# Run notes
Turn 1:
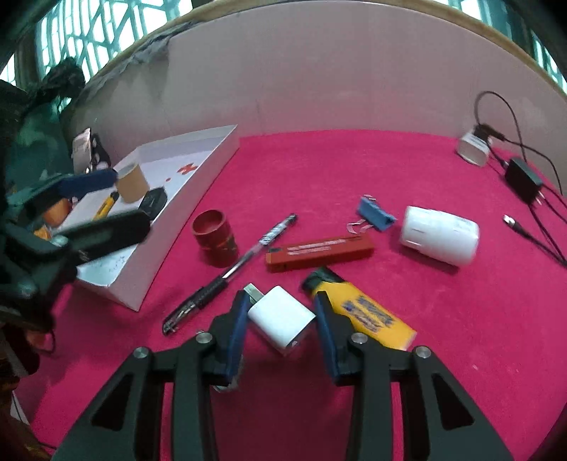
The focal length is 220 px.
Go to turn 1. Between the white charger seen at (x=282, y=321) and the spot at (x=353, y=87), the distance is 36.2cm.
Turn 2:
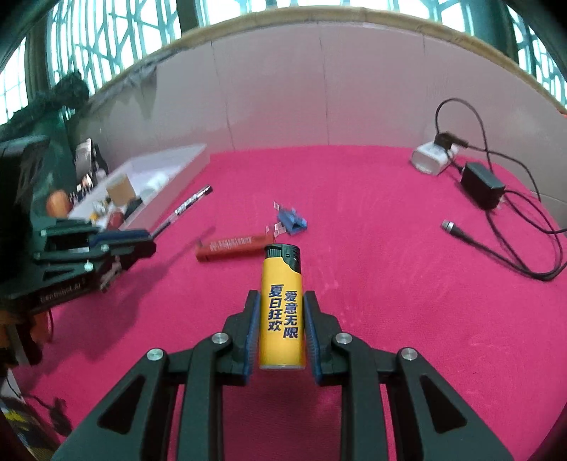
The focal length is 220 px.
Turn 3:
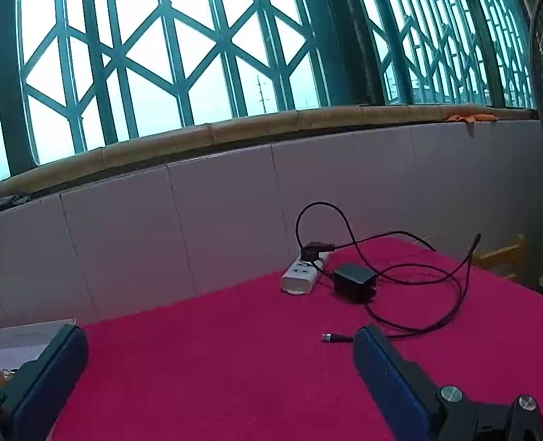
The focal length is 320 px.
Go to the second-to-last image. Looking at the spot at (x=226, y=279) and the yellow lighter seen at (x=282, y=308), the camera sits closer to the yellow lighter seen at (x=282, y=308).
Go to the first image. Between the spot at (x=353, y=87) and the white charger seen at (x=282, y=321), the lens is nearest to the white charger seen at (x=282, y=321).
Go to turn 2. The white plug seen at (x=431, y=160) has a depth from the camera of 26.4cm.
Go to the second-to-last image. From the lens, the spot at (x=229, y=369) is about 6.5cm away.
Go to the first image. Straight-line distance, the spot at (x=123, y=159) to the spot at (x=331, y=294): 45.4cm.
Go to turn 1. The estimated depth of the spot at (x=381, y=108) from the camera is 30.0cm.
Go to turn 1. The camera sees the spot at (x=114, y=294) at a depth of 13.0cm.
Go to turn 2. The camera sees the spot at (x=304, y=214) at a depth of 24.1cm.
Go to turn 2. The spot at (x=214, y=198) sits 29.5cm from the camera.
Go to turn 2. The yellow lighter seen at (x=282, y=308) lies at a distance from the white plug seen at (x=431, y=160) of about 32.1cm.
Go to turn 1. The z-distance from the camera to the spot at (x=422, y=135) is 30.0cm.
